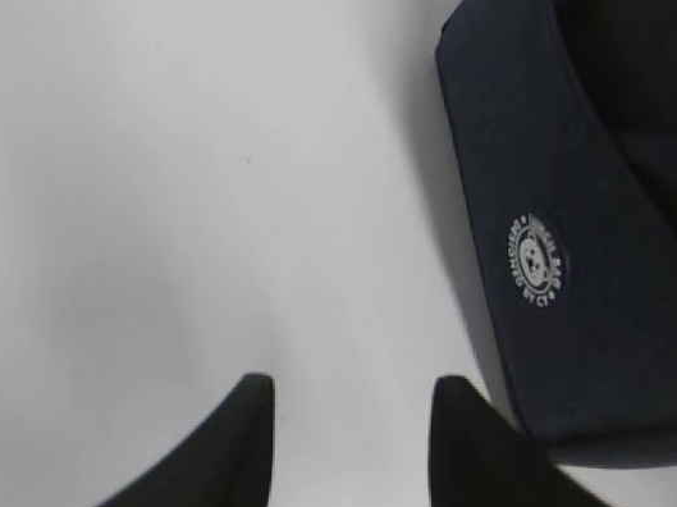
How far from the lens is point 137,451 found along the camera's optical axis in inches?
10.37

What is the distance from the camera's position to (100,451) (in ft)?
0.86

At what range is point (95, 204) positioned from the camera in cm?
30.1

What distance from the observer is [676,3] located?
179 mm

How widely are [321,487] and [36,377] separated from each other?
0.13m

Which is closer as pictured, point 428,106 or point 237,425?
point 237,425

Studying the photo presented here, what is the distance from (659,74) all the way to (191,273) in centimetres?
20.5

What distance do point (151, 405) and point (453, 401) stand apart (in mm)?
195

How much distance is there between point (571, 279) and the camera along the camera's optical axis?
0.22 meters

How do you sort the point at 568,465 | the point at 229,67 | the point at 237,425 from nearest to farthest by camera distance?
the point at 237,425 < the point at 568,465 < the point at 229,67

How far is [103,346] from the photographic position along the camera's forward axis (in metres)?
0.28

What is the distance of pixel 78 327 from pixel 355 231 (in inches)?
5.25

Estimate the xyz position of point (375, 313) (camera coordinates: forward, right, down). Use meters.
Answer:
(0.296, 0.017, 0.028)

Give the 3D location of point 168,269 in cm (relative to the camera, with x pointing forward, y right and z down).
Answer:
(29.3, -7.9, 0.7)

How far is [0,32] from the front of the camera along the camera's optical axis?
0.33 metres

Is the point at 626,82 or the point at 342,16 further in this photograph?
the point at 342,16

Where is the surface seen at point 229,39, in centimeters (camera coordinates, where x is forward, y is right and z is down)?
(34.5, -6.0, -11.8)

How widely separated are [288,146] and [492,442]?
250 mm

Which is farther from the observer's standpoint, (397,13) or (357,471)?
(397,13)

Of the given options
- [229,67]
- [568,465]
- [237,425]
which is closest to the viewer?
[237,425]

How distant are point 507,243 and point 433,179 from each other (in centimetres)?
8.0

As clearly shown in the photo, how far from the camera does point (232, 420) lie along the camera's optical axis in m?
0.10

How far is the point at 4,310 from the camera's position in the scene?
0.913 feet
